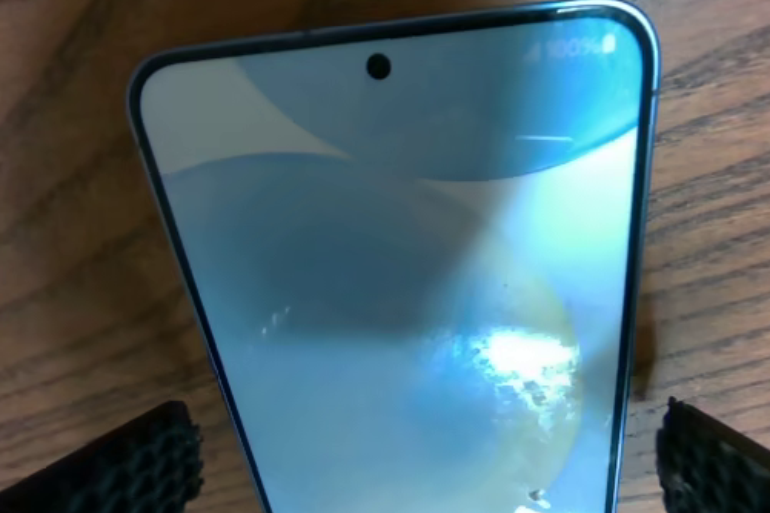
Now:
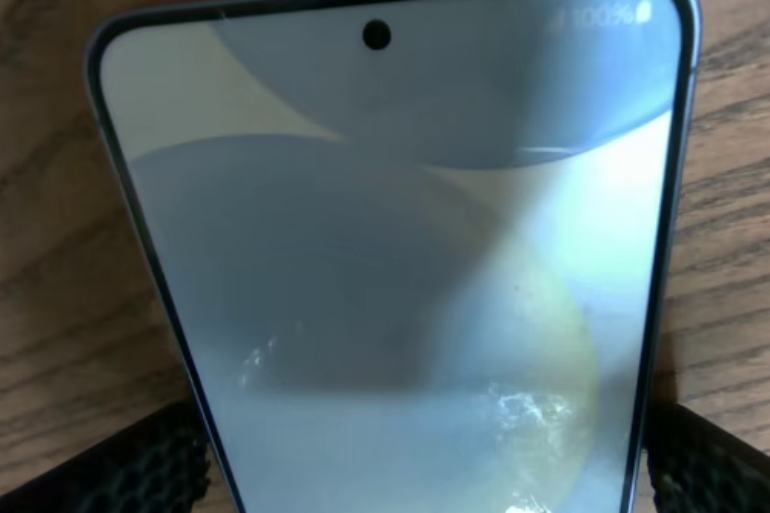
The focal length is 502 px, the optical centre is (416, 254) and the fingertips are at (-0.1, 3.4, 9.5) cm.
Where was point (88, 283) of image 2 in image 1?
[124, 285]
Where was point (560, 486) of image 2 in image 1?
[551, 466]
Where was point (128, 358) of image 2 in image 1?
[160, 354]
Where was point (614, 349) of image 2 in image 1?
[595, 339]
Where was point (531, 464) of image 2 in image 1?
[524, 446]
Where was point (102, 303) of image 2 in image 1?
[136, 303]
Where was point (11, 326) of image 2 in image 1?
[54, 325]
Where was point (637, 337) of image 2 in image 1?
[615, 328]
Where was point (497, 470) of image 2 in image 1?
[493, 453]
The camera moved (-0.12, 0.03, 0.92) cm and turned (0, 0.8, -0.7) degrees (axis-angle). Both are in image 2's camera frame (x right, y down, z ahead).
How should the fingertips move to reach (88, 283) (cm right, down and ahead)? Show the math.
In image 1: (124, 285)
Lens distortion: small
Without the rotation = (124, 285) rotated by (0, -0.8, 0.7) degrees = (114, 282)
Disparity in x = 114 − 88 = 26 px
Pixels from centre = 114 − 416 = -302 px
Depth = (focal length × move right − pixels from centre × move ahead) / disparity = (502 × (-0.12) − (-302) × 0.92) / 26 = (-60.24 − (-277.84)) / 26 = 217.6 / 26 = 8.4 cm
Right of the camera = (x − centre x) × depth / focal length = (88 − 416) × 8.4 / 502 = -5.5 cm
Down from the camera = (y − centre y) × depth / focal length = (283 − 254) × 8.4 / 502 = 0.5 cm
From the fingertips = (right, down, depth) − fingertips = (-5.5, 0.5, 8.4) − (-0.1, 3.4, 9.5) = (-5.4, -2.9, -1.1) cm
If I closed now, would that point be between the fingertips? no
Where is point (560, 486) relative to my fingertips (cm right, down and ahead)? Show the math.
In image 1: (551, 466)
Lens distortion: small
Without the rotation = (551, 466) rotated by (0, -0.8, 0.7) degrees = (541, 467)
Disparity in x = 541 − 560 = -19 px
Pixels from centre = 541 − 416 = 125 px
Depth = (focal length × move right − pixels from centre × move ahead) / disparity = (502 × (-0.12) − 125 × 0.92) / (-19) = (-60.24 − 115) / (-19) = -175.24 / (-19) = 9.2 cm
Right of the camera = (x − centre x) × depth / focal length = (560 − 416) × 9.2 / 502 = 2.6 cm
Down from the camera = (y − centre y) × depth / focal length = (486 − 254) × 9.2 / 502 = 4.3 cm
From the fingertips = (right, down, depth) − fingertips = (2.6, 4.3, 9.2) − (-0.1, 3.4, 9.5) = (2.7, 0.9, -0.3) cm
If I closed now, would that point be between the fingertips? maybe
